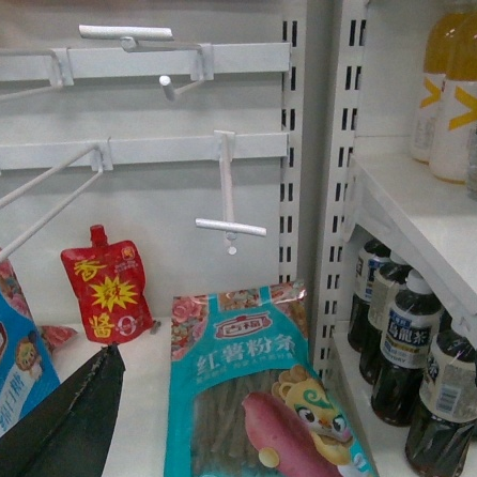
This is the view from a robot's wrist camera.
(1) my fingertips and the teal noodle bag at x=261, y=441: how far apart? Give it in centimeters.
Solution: 34.0 centimeters.
